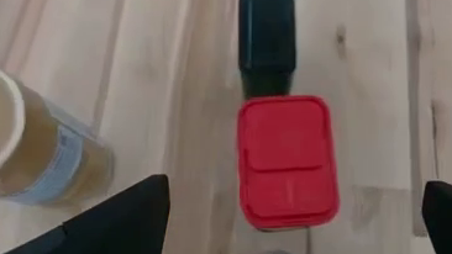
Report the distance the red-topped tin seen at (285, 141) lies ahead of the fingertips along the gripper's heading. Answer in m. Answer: 0.089 m
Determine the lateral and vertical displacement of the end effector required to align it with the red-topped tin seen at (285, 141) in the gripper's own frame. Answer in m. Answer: right: 0.001 m / down: 0.021 m
